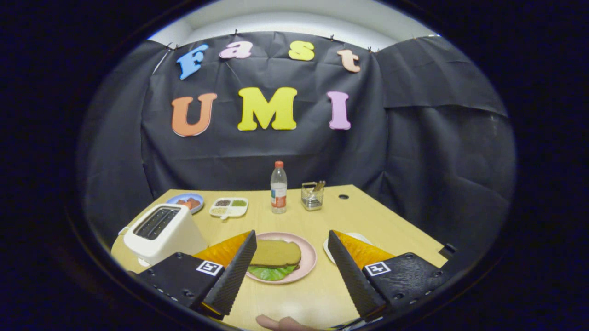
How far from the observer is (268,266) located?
0.260 metres

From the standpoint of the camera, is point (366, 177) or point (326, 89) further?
point (366, 177)

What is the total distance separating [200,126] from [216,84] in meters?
0.325

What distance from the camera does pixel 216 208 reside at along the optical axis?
0.526m

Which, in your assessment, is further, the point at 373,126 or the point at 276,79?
the point at 373,126

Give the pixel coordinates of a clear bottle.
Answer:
(278,187)

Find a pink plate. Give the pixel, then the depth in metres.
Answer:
(307,263), 0.298 metres

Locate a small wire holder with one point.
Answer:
(312, 196)

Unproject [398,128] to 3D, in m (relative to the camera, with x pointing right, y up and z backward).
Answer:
(0.710, 0.338, -0.842)

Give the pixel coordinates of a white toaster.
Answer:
(162, 231)

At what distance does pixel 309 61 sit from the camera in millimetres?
749

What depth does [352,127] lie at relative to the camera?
95.2cm

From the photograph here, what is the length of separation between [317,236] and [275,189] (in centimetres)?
24.7

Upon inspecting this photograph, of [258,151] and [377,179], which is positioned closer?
[258,151]

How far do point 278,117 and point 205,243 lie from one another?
82.1 centimetres

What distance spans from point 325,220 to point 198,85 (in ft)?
3.719

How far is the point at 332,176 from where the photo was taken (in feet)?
3.410

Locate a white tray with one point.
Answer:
[357,236]

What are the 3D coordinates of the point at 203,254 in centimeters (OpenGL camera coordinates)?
(-7.5, -7.7, -7.7)

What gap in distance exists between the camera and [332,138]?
95.1 centimetres

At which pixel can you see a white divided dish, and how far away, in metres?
(228,207), 0.557 metres

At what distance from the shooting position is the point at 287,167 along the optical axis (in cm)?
94.2

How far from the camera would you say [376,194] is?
109.0 centimetres
